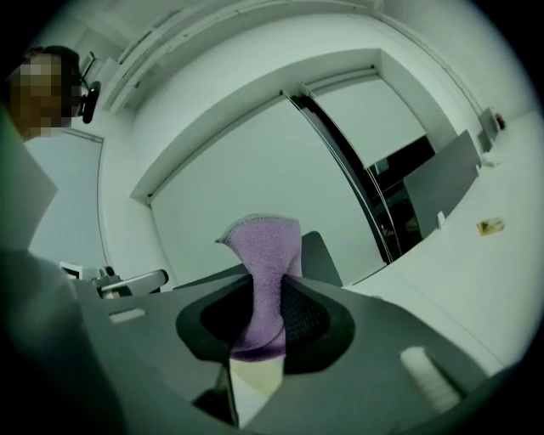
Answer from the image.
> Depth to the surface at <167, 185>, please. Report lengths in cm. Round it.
80
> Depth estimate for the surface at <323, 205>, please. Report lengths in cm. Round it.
58
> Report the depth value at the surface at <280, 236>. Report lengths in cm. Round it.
10
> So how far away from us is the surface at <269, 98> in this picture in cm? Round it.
63
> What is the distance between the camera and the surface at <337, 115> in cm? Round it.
59
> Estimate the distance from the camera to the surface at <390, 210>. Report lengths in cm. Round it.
54
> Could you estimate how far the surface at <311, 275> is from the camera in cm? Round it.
40
